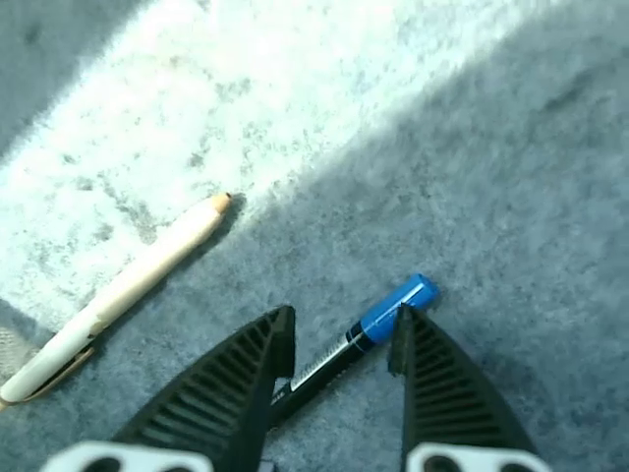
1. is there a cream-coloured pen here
Yes.
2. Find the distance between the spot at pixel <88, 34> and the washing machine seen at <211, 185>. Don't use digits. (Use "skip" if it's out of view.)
skip
